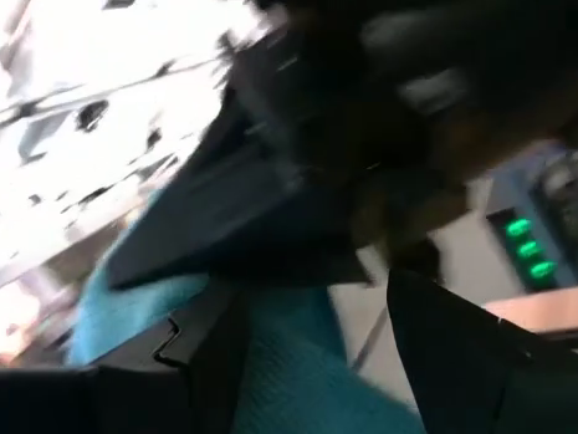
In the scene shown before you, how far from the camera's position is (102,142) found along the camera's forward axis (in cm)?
368.5

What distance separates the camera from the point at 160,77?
3.611 m

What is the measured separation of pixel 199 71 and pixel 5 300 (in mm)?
2772

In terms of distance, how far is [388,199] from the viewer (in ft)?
0.394

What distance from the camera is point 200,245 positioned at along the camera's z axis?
0.120 m

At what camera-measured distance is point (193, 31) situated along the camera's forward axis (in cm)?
338.6

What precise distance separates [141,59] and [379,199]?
11.999 feet

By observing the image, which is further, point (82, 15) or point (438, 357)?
point (82, 15)

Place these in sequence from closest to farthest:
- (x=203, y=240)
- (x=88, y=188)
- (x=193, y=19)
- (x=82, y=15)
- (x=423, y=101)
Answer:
(x=423, y=101) → (x=203, y=240) → (x=82, y=15) → (x=193, y=19) → (x=88, y=188)

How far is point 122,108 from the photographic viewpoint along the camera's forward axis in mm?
3581

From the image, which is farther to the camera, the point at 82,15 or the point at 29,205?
the point at 29,205

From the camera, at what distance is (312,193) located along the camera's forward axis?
0.111 m

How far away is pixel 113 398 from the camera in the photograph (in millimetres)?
37

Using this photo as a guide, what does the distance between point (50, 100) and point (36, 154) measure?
0.541 m

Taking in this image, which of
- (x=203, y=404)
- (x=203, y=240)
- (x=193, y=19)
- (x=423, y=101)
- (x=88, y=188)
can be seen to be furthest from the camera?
(x=88, y=188)

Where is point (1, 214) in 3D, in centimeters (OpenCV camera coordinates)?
(-251.1, -2.1, 348.7)

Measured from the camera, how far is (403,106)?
3.86 inches

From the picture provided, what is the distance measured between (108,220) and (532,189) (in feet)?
13.066

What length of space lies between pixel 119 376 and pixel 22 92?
360.9 centimetres

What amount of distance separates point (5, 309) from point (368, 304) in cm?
324.8

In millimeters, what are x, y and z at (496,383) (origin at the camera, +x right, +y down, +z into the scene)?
(32, 25, 61)

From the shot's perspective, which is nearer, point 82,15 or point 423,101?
point 423,101

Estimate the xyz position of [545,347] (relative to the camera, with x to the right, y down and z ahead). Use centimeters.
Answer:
(4.1, 2.1, 6.4)
